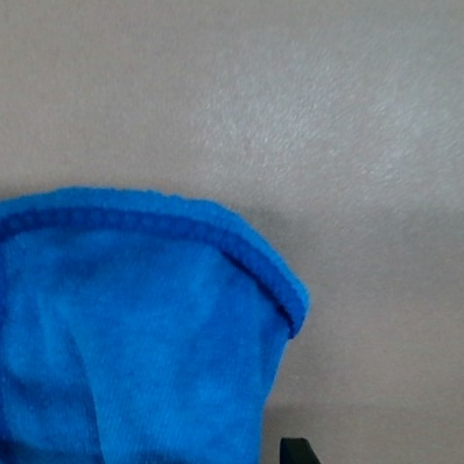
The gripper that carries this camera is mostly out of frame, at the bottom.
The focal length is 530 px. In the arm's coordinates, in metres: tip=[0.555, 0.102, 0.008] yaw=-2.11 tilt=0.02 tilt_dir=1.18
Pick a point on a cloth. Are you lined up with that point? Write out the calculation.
Cloth: at (104, 403)
Going straight down, the gripper lands at: (125, 450)
Offset right in the image ≈ -0.002 m
Offset up in the image ≈ 0.029 m
Image right, in the arm's axes = (cos(yaw), sin(yaw)) = (cos(-2.11), sin(-2.11)) = (-0.513, -0.858)
Image up, in the arm's axes = (-sin(yaw), cos(yaw)) = (0.858, -0.513)
Move = offset right × image right + offset up × image up = -0.002 × (-0.513, -0.858) + 0.029 × (0.858, -0.513) = (0.026, -0.013) m
Target = tip + move = (0.555, 0.102) + (0.026, -0.013) = (0.581, 0.089) m
Distance to move = √(0.026² + (-0.013)²) = 0.029 m
Lined up (within 0.02 m)? 0.029 ≥ 0.02, so no
